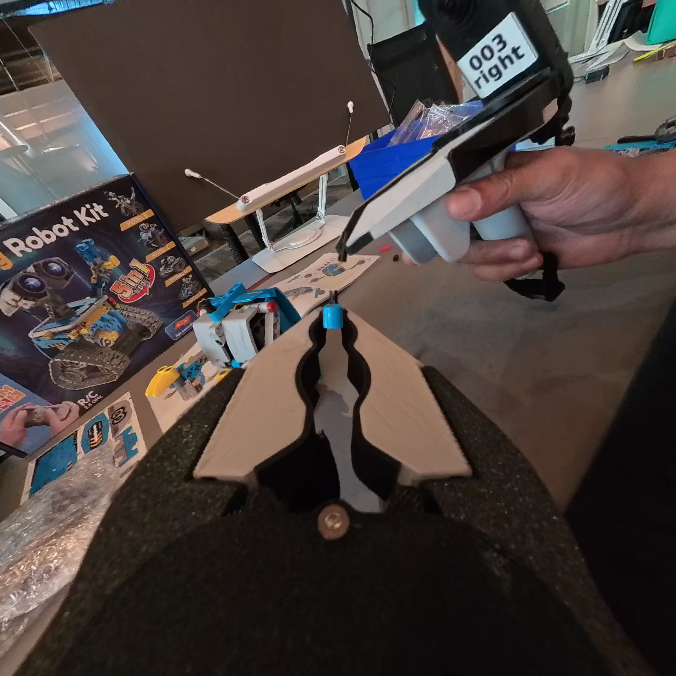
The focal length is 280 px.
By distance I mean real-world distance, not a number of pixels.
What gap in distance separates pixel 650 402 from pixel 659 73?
3.243 feet

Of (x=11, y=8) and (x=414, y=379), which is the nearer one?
(x=414, y=379)

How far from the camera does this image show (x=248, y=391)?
0.09 meters

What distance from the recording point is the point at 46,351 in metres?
0.35

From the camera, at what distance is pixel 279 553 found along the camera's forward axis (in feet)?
0.16

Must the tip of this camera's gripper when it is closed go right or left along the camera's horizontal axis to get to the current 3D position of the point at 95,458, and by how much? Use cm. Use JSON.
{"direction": "left", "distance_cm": 23.4}

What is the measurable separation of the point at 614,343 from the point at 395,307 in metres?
0.19

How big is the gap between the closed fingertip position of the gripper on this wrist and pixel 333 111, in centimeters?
50.4

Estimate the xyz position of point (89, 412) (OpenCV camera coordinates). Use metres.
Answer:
(-0.349, 0.105, 0.398)

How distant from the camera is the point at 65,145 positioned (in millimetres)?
2875

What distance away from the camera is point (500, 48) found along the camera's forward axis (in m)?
0.17

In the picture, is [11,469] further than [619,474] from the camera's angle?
Yes

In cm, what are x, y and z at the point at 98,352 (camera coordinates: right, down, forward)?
(-33.0, 2.0, 39.1)

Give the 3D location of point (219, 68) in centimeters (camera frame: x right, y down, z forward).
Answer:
(-17.9, -40.8, 43.0)

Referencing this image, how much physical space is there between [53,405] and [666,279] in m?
0.67

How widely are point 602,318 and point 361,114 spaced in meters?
0.50

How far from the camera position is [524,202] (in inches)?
6.89

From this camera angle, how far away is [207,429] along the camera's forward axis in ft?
0.24

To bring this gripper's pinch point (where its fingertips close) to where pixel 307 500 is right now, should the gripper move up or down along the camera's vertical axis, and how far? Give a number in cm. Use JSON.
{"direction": "down", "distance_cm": 12.5}

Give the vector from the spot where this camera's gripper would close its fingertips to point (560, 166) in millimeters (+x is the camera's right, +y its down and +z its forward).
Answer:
(122, -80, 3)

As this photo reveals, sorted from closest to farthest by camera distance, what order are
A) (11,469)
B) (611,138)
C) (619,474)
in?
(619,474)
(11,469)
(611,138)

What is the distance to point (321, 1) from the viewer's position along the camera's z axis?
46.4cm

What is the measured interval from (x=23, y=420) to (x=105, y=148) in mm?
4023

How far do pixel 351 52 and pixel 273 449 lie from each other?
66.8 cm

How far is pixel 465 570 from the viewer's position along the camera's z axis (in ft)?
0.15

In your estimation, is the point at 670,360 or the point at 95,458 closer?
the point at 670,360

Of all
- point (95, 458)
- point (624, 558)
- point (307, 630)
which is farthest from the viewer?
point (95, 458)
